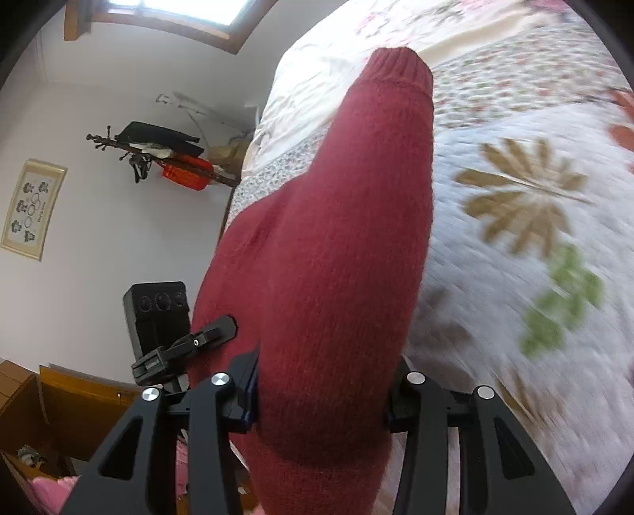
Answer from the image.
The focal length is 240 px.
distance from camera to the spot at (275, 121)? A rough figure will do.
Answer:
73 centimetres
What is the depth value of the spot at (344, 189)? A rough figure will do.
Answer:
9 centimetres
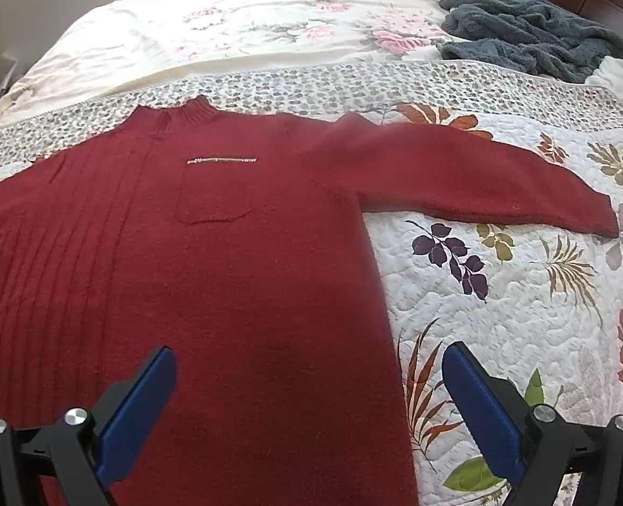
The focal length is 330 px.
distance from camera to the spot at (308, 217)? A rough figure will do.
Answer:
31 centimetres
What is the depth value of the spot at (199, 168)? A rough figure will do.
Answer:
35 centimetres
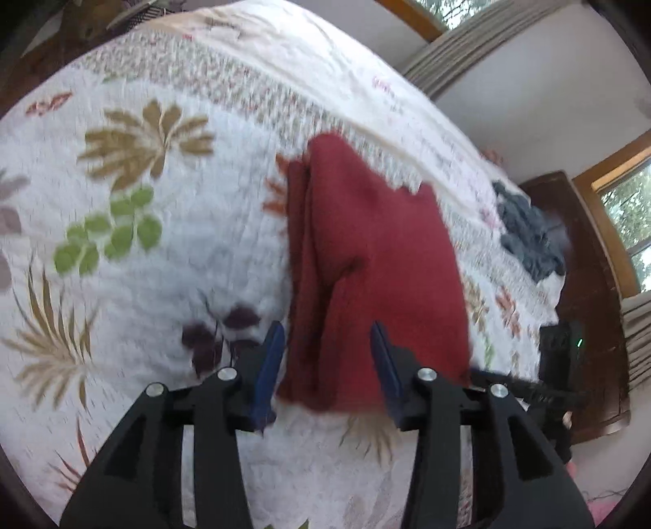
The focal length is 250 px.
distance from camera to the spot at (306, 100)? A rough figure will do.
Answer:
37 centimetres
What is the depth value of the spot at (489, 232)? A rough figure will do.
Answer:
67 centimetres
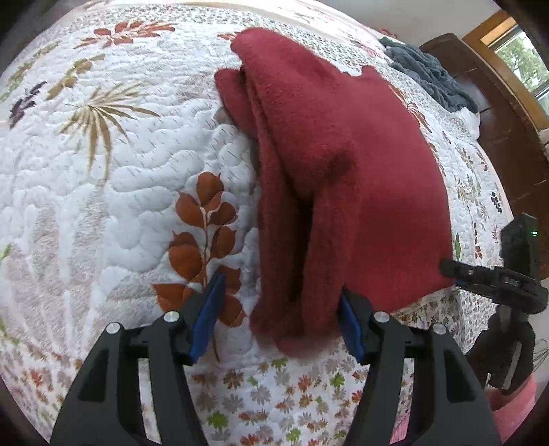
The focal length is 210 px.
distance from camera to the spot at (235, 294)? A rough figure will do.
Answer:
13 centimetres
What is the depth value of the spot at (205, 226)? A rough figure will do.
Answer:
13 centimetres
